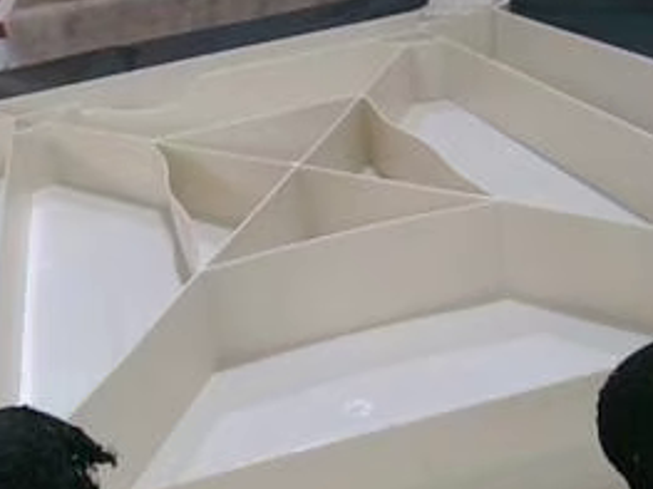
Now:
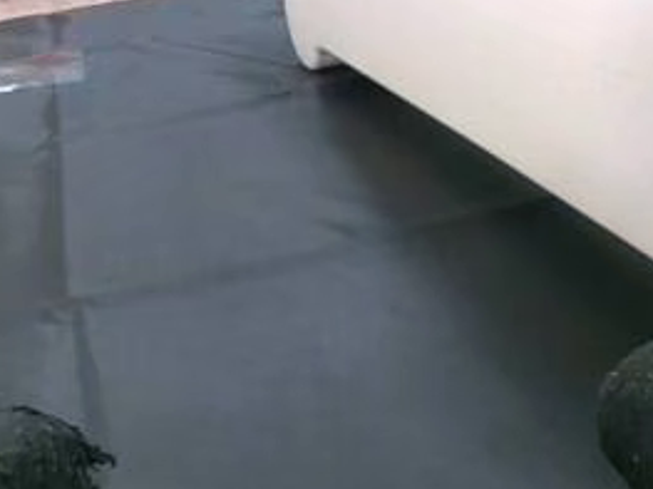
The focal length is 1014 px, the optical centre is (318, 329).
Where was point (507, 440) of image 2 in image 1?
hidden
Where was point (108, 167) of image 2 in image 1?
hidden
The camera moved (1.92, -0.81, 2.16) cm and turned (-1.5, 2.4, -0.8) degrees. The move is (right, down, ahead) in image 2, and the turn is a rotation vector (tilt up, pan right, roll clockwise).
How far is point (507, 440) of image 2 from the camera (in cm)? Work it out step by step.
In image 1: hidden, so can't triangulate
Depth by eye ≈ 25.8 cm
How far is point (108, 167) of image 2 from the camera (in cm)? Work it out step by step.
In image 1: hidden, so can't triangulate
Depth by eye ≈ 46.9 cm
